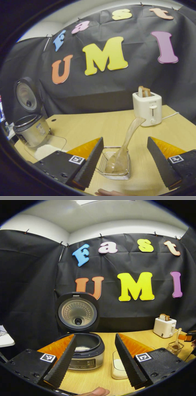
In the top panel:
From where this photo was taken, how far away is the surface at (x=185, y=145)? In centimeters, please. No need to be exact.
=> 15 centimetres.
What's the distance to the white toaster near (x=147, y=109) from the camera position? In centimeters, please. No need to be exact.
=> 35 centimetres.
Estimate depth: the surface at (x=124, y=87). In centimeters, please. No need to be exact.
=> 60 centimetres.
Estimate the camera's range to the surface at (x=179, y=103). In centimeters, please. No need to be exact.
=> 44 centimetres.
